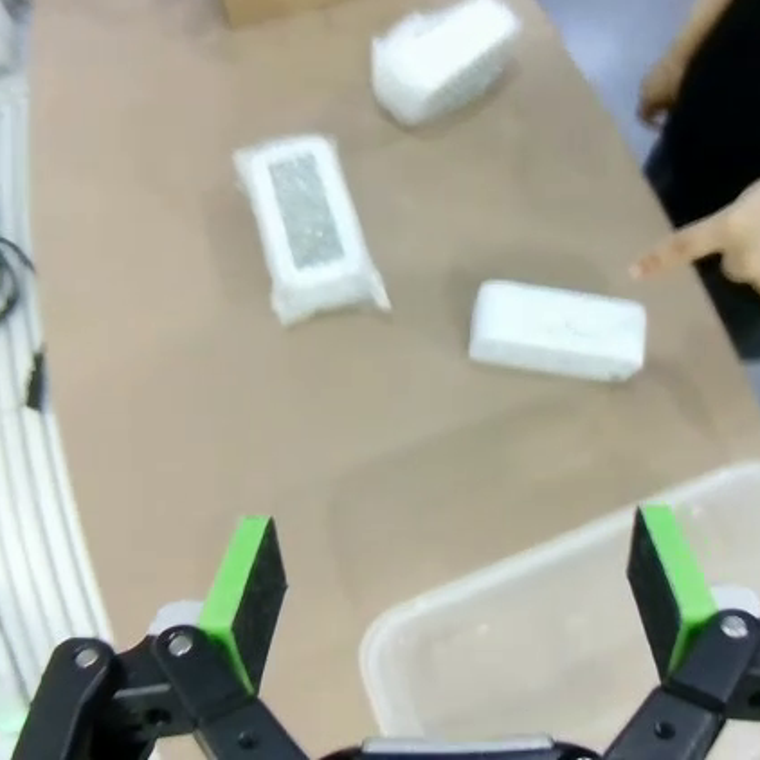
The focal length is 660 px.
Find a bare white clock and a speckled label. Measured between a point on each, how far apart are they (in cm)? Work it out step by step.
Bare white clock: pixel (560, 330), depth: about 48.7 cm
Speckled label: pixel (307, 224), depth: about 51.5 cm
Gap across the image: about 21.5 cm
Depth gap = 51.5 - 48.7 = 2.8 cm
Distance = sqrt(gap across the image^2 + depth gap^2) = sqrt(21.5^2 + 2.8^2) = 21.7 cm
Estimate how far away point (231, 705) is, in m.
0.08
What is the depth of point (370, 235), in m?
0.58
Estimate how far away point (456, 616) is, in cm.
48.0
